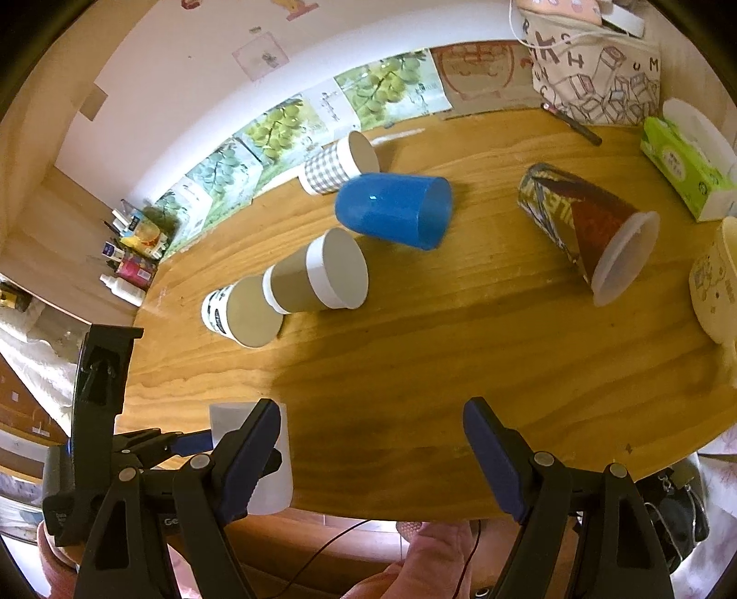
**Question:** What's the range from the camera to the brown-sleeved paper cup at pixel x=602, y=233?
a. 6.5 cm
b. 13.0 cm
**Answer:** b

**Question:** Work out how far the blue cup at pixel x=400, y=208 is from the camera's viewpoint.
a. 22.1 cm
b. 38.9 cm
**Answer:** a

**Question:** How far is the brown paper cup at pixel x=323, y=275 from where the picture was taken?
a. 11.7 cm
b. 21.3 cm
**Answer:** b

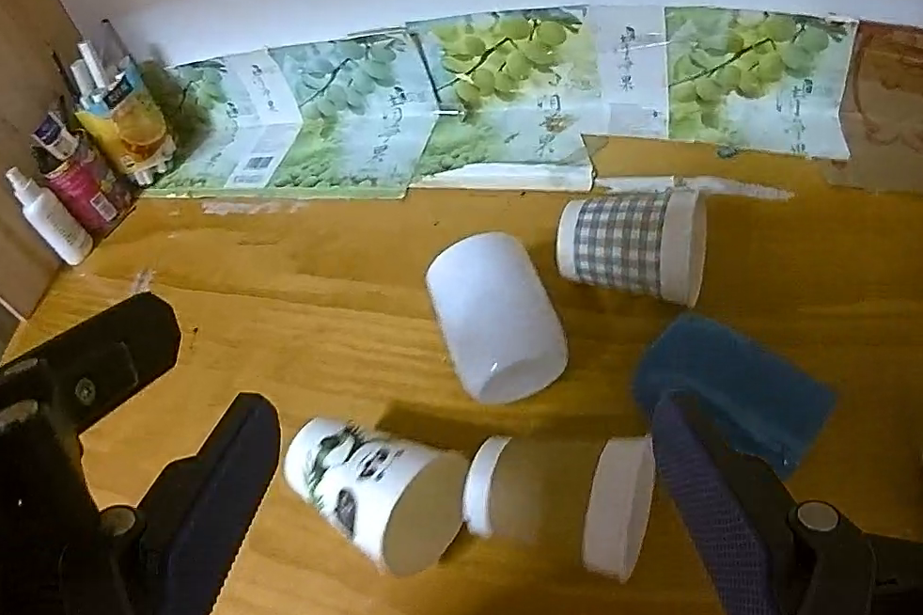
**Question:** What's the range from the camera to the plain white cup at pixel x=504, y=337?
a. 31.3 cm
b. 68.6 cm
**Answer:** a

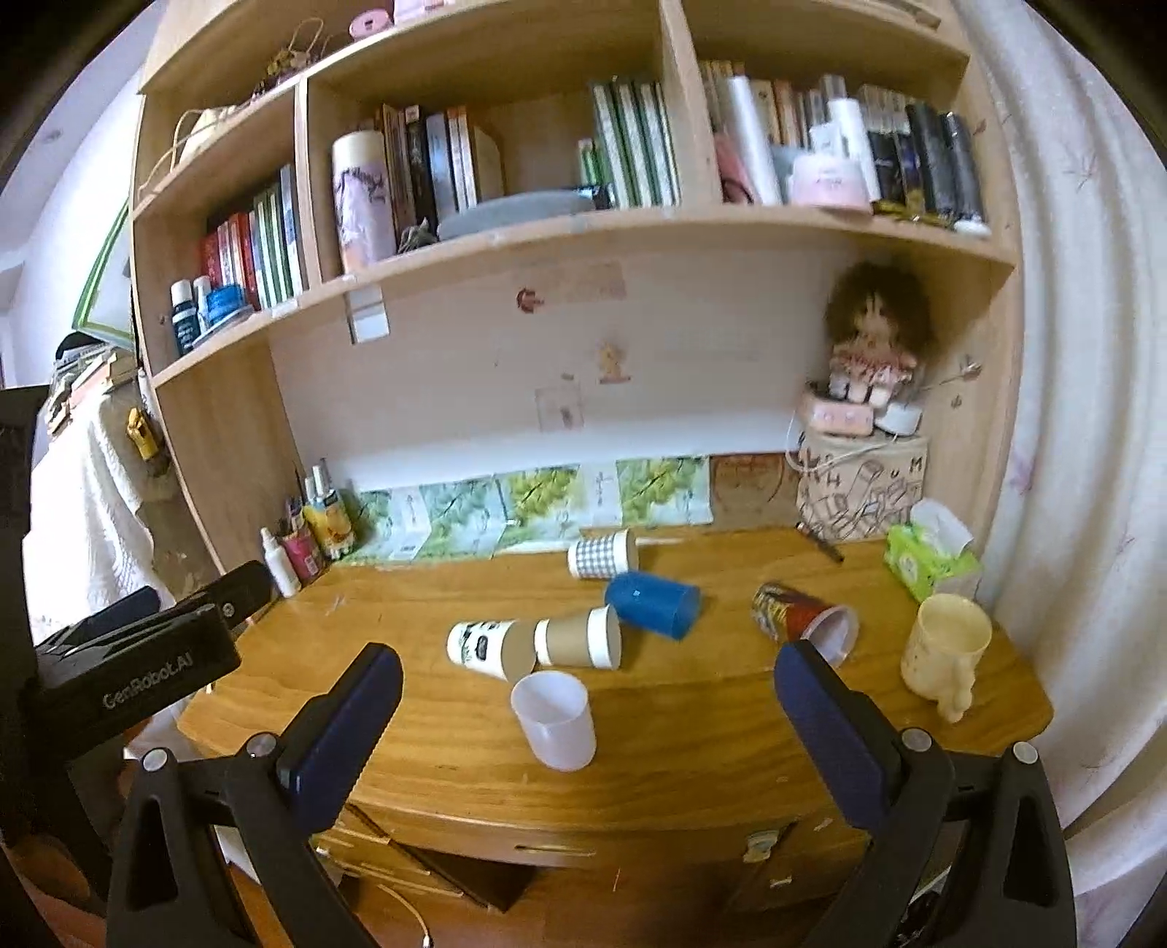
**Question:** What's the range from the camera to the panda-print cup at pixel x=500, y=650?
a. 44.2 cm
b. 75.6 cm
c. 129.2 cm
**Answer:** a

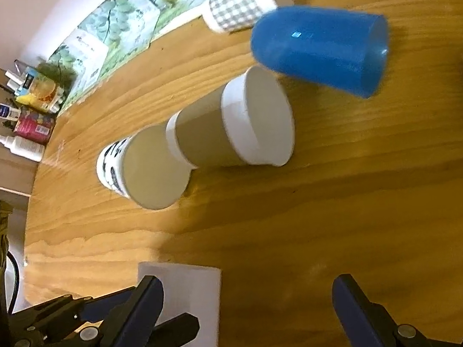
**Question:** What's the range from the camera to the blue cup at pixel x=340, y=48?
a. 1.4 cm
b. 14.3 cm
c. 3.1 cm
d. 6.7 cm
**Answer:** b

